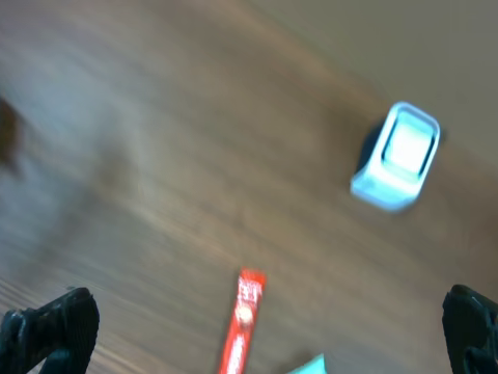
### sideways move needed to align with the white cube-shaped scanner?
right: 18.4 centimetres

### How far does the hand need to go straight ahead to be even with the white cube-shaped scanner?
about 38.8 centimetres

